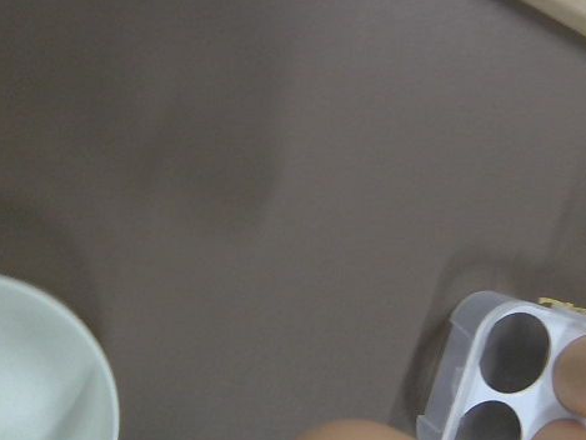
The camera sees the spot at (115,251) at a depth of 0.275 meters.
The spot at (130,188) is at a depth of 0.273 meters.
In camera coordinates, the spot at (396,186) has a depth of 0.301 meters.
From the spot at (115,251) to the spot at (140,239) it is 0.012 meters.
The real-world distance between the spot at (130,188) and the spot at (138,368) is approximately 0.085 meters.
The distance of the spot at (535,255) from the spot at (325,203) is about 0.128 meters.
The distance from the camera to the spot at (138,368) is 0.284 meters.
